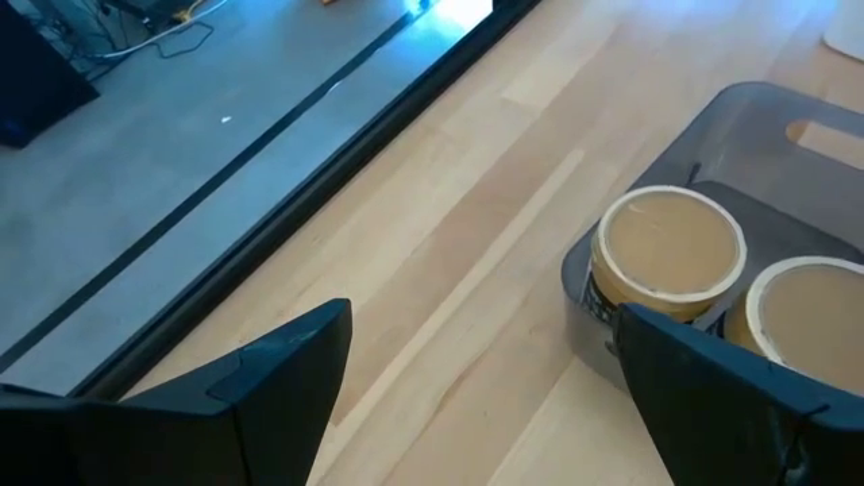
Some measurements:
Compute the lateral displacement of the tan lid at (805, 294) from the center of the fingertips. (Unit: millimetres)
right by 131
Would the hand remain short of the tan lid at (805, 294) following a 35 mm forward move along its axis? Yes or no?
Yes
